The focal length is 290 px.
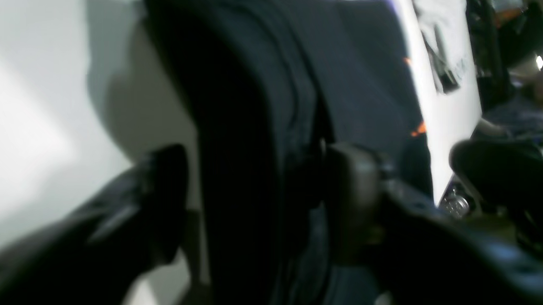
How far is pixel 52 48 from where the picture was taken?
81mm

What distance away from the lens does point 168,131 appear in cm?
10.1

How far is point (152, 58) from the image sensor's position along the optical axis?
10.2 cm

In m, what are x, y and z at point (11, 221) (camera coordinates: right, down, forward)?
(-0.068, 0.018, 0.070)

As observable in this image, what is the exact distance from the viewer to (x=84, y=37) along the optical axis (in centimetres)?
8.7

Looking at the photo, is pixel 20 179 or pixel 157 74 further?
pixel 157 74

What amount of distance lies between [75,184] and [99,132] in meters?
0.018

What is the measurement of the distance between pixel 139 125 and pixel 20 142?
3.3 cm

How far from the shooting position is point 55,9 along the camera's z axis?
8.2 centimetres

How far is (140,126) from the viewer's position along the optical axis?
9.7 cm

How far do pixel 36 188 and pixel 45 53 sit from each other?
0.039 meters

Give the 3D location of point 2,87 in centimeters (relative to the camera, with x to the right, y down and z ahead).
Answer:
(-7.0, -1.7, 7.2)

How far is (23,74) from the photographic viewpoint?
75mm

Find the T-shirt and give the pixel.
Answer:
(255, 105)

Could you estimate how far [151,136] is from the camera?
0.098 m

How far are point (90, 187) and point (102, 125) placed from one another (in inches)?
0.78
